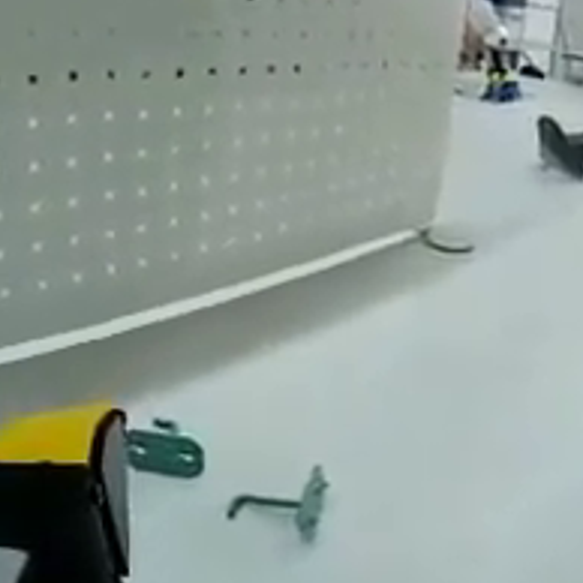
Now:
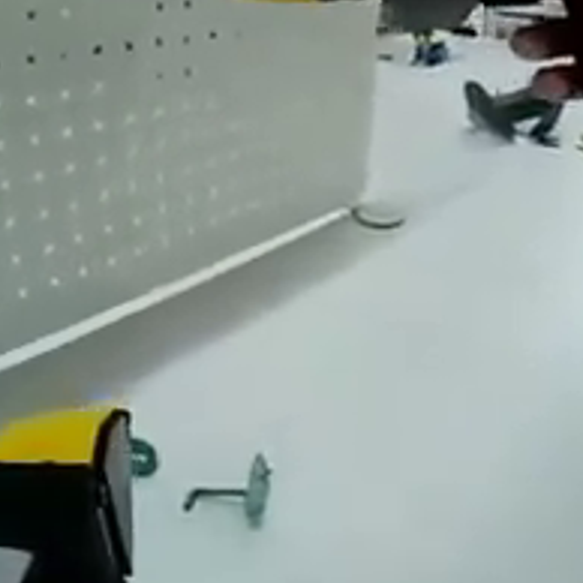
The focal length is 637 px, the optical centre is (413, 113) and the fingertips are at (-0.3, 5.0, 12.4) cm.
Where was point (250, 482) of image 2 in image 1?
[305, 495]
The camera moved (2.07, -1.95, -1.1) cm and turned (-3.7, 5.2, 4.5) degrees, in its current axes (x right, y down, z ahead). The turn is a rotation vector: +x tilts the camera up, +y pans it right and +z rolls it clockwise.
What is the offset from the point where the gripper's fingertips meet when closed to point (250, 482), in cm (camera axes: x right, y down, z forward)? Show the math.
In image 1: (305, 495)
Lens distortion: too large to triangulate
Depth ≈ 27.5 cm
Right of the camera ≈ -8.2 cm
Down from the camera ≈ 18.6 cm
From the fingertips = (right, down, depth) - fingertips = (-8.2, 18.6, 27.5) - (-0.3, 5.0, 12.4) = (-7.9, 13.6, 15.1) cm
Would the fingertips close on that exact spot? no
